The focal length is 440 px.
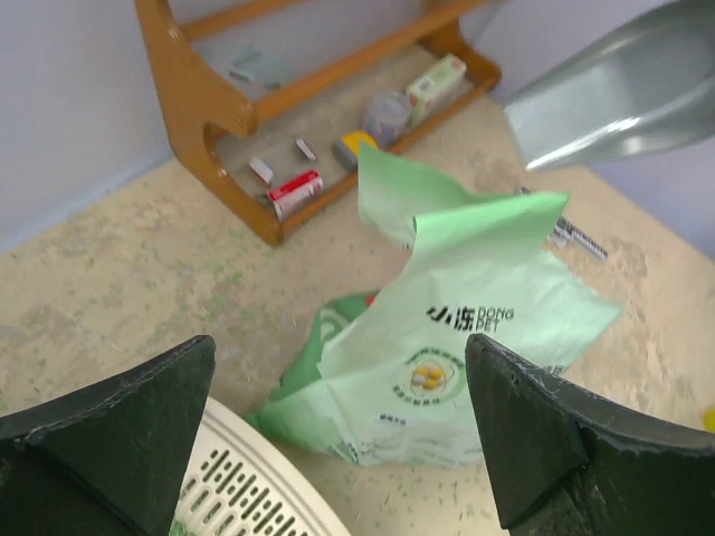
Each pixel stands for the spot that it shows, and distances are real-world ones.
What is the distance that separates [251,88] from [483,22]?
46.4cm

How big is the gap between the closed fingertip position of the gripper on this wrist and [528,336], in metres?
0.178

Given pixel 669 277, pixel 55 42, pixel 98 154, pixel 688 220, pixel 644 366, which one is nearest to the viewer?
pixel 55 42

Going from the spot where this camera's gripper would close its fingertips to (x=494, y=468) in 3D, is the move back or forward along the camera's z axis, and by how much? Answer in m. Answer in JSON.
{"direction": "back", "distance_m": 0.030}

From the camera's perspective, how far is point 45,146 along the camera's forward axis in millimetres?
422

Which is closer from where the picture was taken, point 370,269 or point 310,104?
point 370,269

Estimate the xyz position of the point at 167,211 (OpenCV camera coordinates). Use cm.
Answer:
(-22.9, -7.0, 50.6)

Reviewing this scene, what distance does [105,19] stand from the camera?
0.387 metres

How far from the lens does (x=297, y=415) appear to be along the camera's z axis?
1.189 ft

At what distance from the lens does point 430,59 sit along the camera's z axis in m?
0.730

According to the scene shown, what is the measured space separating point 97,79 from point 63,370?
28.1 centimetres

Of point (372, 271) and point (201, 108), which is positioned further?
point (372, 271)

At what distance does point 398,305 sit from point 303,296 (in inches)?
10.70

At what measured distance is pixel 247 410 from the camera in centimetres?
41.9

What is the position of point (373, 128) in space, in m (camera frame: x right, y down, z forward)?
(0.014, -0.194, 0.590)

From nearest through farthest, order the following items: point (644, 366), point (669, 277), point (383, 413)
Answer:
point (383, 413) → point (644, 366) → point (669, 277)

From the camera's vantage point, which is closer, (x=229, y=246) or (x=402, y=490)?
(x=402, y=490)

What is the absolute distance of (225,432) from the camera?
1.062 ft

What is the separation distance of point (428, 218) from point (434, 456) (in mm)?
240

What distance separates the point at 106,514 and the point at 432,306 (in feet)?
0.591

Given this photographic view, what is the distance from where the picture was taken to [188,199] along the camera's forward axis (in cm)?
51.8

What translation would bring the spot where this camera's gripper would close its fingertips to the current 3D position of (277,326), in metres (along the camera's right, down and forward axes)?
(-0.083, 0.034, 0.316)

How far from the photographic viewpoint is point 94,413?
81mm

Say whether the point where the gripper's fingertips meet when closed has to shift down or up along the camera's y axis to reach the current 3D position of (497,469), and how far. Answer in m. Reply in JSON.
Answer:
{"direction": "down", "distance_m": 0.028}

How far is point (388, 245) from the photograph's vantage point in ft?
1.768

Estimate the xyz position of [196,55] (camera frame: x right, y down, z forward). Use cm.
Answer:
(-14.8, -19.1, 38.1)

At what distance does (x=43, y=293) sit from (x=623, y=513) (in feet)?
1.712
